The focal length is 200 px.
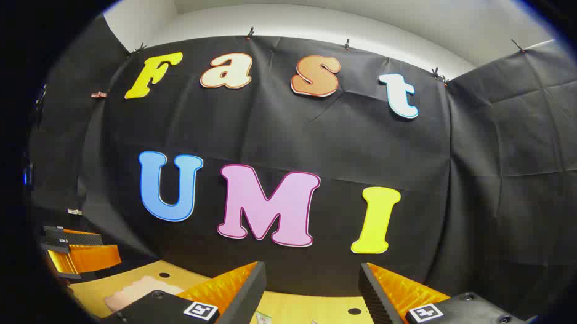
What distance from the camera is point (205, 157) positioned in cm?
69.9

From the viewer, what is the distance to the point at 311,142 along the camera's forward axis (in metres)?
0.706

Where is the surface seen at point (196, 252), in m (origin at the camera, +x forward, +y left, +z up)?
(0.687, 0.406, -0.423)

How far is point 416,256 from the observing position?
0.616m

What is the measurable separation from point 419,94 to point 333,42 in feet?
1.800

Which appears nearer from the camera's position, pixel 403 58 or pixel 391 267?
pixel 391 267

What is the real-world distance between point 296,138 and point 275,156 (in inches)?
4.14

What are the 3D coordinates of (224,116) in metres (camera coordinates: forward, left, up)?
(0.722, 0.252, 0.203)

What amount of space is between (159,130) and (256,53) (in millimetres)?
577

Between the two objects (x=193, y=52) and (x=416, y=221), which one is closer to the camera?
(x=416, y=221)

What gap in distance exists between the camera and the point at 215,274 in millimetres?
690

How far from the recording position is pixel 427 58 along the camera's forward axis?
0.891 metres

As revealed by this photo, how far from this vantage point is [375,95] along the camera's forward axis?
2.446ft

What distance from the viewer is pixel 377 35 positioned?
918 millimetres

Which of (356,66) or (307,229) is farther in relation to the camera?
(356,66)

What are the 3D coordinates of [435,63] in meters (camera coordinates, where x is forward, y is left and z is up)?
(0.882, -0.946, 0.798)

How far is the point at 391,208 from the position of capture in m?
0.654

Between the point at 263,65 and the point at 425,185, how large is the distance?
90.6cm

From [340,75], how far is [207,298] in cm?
91.0

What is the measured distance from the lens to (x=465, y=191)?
579 mm

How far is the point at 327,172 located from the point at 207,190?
447mm
